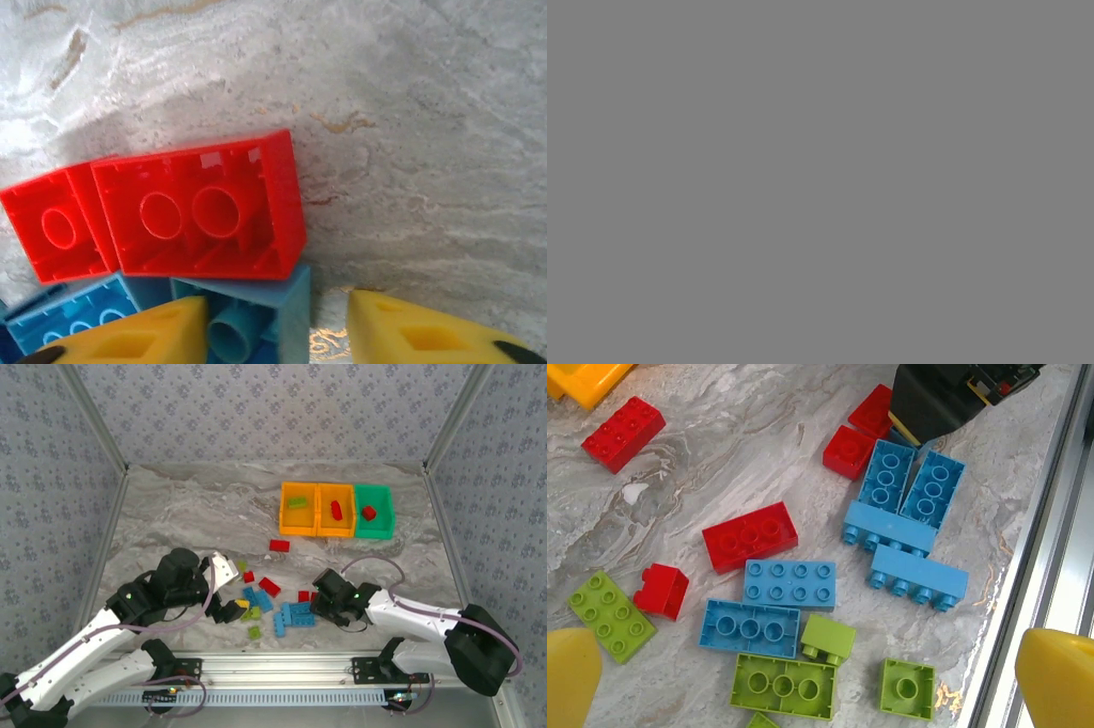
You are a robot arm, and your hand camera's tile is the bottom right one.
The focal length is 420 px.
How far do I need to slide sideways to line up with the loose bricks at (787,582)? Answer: 1.2 cm to the left
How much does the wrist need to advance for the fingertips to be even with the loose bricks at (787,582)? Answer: 16.7 cm
